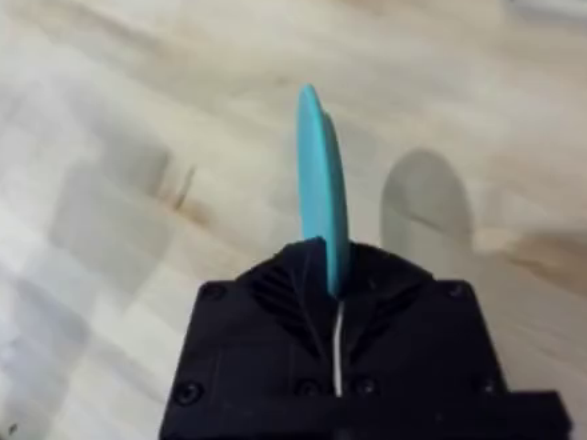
Q1. More than 60 cm between the camera and point (362, 58)?
A: Yes
B: No
A1. B

Q2. Is point (494, 71) or point (239, 24) the nearer one?
A: point (494, 71)
B: point (239, 24)
A2. A

Q3. how far between point (494, 71) and point (560, 16)
A: 5.9 cm
B: 3.7 cm
C: 9.3 cm
D: 14.7 cm
A3. A

Q4. Along the viewing direction, how far away is point (583, 430)?
A: 64.6 cm
B: 15.7 cm
C: 31.8 cm
A4. C

Q5. Please tell me the depth of point (102, 274) as seen from the camera.
A: 73.8 cm
B: 49.0 cm
C: 167.3 cm
D: 111.1 cm
A5. B

Q6. How far away does point (363, 207) sit from the point where this was shot?
A: 39.1 cm
B: 80.2 cm
C: 164.5 cm
A6. A

